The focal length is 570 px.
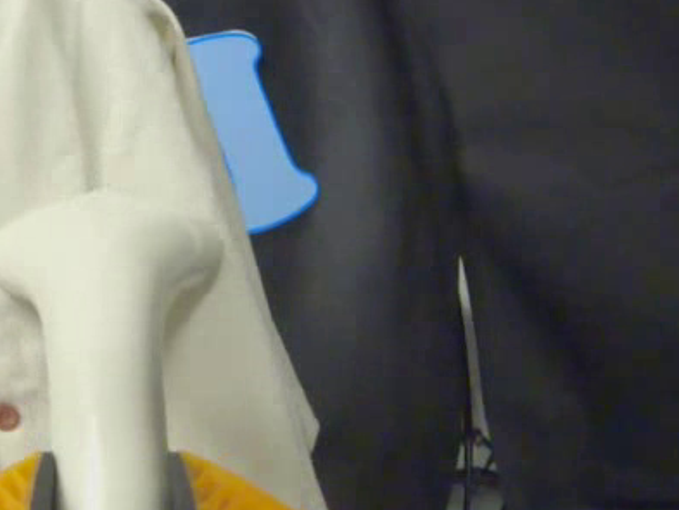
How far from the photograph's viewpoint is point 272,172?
27.30 inches

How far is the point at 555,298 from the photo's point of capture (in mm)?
938

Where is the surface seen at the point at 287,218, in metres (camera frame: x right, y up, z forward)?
(-0.065, 0.052, 0.714)

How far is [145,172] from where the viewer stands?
27.8 centimetres

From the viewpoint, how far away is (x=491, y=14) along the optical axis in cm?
85.0

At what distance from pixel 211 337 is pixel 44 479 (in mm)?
167

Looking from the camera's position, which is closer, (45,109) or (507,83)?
(45,109)

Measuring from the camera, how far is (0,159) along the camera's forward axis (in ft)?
0.778

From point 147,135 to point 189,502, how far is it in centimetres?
22.9

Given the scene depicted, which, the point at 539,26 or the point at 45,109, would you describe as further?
the point at 539,26

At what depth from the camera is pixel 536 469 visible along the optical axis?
3.679ft

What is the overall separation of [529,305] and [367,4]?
2.077 feet

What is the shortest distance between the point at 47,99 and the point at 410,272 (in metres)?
0.644

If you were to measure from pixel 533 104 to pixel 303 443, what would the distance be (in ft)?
2.475

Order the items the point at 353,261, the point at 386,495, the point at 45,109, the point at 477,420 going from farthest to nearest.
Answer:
the point at 477,420 > the point at 386,495 > the point at 353,261 > the point at 45,109

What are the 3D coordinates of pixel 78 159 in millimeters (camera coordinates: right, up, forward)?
(-131, 56, 262)

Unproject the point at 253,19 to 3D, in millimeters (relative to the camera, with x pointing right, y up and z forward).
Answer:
(-104, 390, 758)

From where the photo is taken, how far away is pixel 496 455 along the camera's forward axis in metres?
1.137

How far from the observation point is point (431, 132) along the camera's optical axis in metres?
0.888

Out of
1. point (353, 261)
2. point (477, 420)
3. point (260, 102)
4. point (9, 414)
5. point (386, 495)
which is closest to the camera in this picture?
point (9, 414)

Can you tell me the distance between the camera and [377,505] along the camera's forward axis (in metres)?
0.842

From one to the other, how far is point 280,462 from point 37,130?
0.239 meters

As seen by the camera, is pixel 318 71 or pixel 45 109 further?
pixel 318 71
